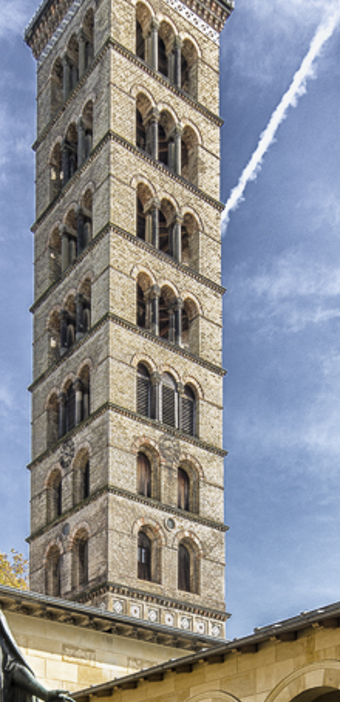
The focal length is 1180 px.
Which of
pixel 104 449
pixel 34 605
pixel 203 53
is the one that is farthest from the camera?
pixel 203 53

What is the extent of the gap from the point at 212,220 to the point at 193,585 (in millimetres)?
15514

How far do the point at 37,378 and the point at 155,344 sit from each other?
21.4 feet

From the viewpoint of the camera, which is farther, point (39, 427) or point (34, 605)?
point (39, 427)

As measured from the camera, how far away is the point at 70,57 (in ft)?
170

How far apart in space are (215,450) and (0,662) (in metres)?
36.6

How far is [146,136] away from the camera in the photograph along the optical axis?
4890 cm

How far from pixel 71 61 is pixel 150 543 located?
21864 millimetres

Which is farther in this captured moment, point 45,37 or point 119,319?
point 45,37

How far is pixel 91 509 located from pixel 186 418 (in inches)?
236

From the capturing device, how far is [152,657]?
84.6 feet

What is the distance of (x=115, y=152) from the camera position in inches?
1796

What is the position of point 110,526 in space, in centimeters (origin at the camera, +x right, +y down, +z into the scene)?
(-208, 609, 4131)

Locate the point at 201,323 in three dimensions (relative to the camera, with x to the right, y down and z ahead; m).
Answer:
(1.29, -1.12, 48.27)

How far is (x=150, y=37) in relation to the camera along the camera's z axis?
4941cm

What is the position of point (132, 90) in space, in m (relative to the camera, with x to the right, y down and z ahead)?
(-1.52, -10.47, 47.36)

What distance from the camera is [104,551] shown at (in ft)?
135

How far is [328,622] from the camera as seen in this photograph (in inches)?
595

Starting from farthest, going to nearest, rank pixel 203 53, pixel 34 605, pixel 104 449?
pixel 203 53, pixel 104 449, pixel 34 605

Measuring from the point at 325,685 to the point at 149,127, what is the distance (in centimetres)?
3623

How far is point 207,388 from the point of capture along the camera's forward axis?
47.7 meters

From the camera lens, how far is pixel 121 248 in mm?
44879

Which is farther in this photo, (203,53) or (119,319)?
(203,53)
